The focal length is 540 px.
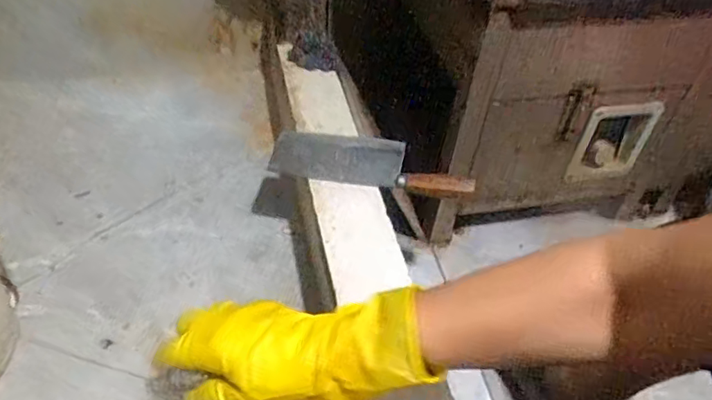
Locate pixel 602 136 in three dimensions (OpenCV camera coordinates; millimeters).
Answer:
(425, -109, 931)

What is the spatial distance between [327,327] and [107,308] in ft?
1.614

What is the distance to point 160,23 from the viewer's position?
111.7 cm

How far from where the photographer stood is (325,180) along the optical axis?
0.748m

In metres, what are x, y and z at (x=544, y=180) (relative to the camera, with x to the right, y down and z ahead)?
(0.342, -0.035, 0.983)

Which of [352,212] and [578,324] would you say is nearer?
[578,324]

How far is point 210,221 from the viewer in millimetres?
887

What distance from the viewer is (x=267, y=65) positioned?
3.869 feet

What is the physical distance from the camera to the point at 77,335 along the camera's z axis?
2.420ft

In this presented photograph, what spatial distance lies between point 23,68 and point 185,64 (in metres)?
0.319

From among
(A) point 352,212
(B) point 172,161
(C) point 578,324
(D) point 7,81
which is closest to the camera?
(C) point 578,324

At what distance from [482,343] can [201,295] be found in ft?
1.698

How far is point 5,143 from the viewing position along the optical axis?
3.340 feet

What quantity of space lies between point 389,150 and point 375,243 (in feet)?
0.577

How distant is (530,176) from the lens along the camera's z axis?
96.7 cm

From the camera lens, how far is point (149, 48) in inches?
44.75

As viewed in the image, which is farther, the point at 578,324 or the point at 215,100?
the point at 215,100

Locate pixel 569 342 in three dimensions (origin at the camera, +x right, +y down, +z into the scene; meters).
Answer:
(0.136, 0.091, 0.345)

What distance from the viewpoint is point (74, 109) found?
1096mm

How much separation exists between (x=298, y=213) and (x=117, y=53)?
1.838ft

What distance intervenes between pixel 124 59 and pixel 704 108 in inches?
43.93

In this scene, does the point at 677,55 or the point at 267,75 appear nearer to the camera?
the point at 677,55

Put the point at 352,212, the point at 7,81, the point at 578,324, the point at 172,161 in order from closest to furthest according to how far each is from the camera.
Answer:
the point at 578,324, the point at 352,212, the point at 172,161, the point at 7,81
